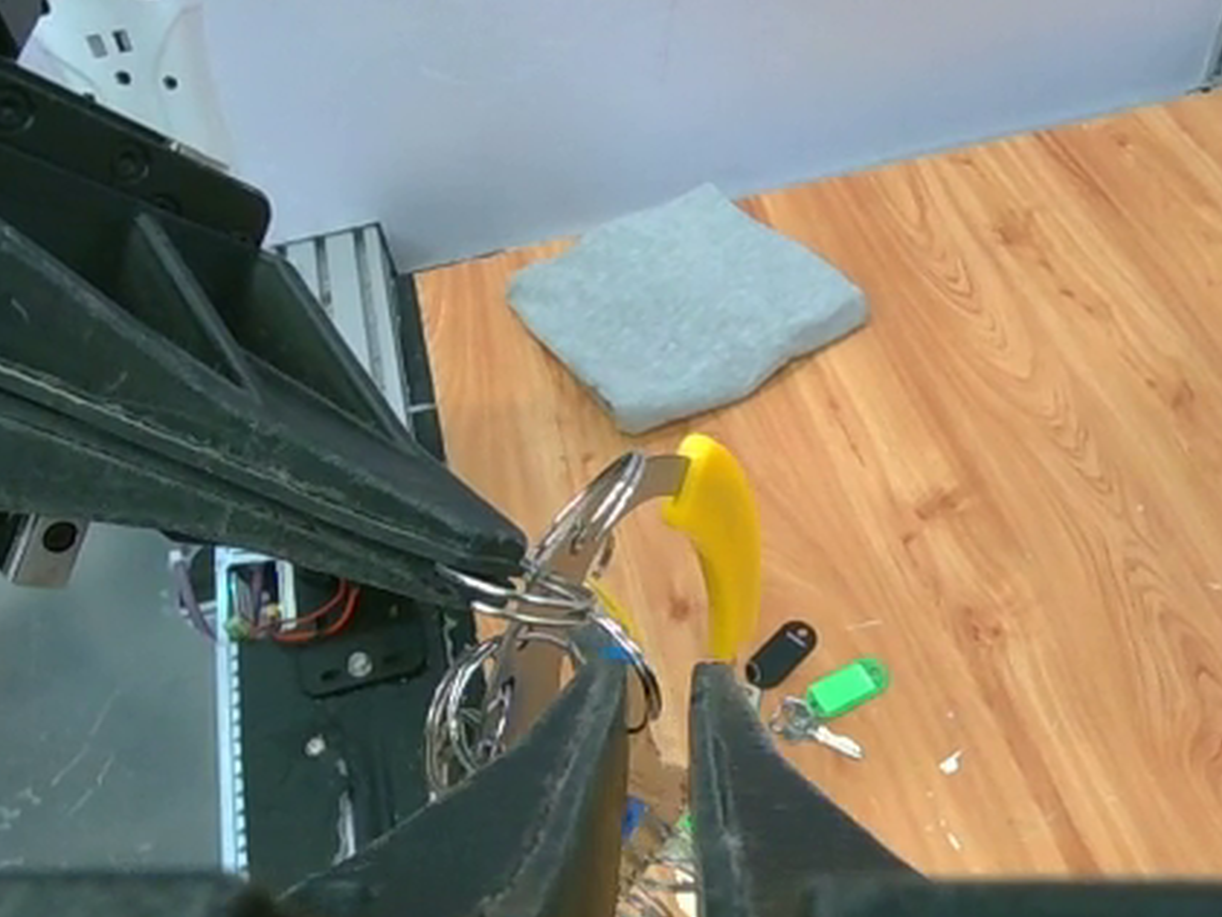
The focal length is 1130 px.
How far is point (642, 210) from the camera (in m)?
0.832
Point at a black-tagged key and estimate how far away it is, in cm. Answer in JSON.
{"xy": [767, 665], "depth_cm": 62.2}
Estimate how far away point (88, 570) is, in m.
0.695
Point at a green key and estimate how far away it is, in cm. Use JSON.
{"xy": [860, 680], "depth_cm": 61.1}
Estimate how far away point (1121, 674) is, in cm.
60.8
